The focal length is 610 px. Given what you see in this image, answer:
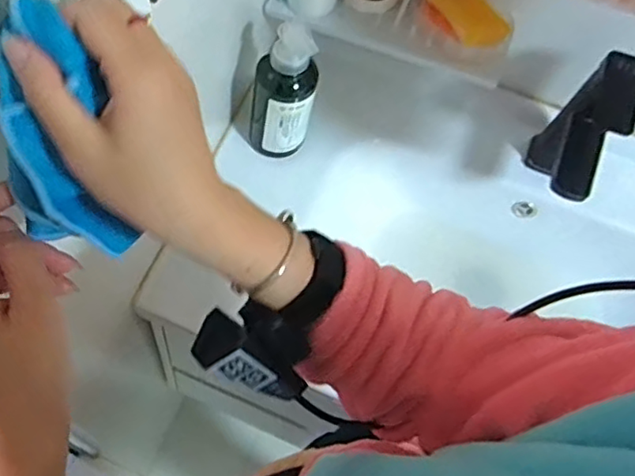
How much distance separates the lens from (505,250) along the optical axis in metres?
0.907

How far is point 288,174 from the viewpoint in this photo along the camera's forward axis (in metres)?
0.865

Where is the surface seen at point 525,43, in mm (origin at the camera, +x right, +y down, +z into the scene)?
(274, -261, 859)

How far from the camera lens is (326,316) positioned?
34.0 centimetres

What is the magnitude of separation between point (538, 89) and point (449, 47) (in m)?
0.208

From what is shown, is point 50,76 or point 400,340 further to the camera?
point 400,340

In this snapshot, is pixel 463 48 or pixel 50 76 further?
pixel 463 48

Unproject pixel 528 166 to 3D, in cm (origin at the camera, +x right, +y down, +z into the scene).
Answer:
(27.6, -9.5, 85.2)

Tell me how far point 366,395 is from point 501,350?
0.274ft

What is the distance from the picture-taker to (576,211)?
84.7 centimetres

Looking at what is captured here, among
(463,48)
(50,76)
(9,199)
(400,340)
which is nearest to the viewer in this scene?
(50,76)

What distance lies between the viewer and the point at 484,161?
2.798 feet

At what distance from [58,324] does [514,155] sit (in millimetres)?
706

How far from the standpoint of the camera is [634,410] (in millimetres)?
246

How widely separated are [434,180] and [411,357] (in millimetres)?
547

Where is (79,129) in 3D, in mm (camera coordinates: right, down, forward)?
(-108, -49, 263)

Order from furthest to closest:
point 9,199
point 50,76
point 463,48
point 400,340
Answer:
point 463,48 → point 400,340 → point 9,199 → point 50,76

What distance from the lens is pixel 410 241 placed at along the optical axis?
928 mm

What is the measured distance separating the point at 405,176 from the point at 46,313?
66.0 centimetres

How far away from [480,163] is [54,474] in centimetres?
69.9

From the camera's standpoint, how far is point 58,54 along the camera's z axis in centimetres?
26.3

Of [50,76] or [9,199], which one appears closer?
[50,76]

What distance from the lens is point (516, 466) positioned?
256mm
